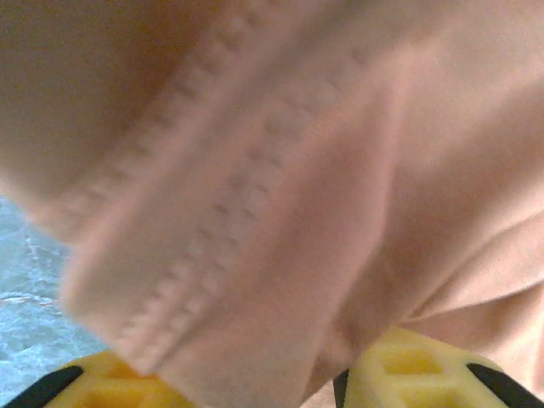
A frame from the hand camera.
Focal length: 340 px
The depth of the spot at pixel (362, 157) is 8 cm.
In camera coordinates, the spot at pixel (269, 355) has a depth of 7 cm.
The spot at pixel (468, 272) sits 10 cm from the camera.
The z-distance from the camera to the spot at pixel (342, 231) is 8 cm.
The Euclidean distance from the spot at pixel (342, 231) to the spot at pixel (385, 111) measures 3 cm.
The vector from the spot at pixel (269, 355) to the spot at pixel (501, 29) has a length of 10 cm.
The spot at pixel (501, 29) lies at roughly 8 cm from the camera.
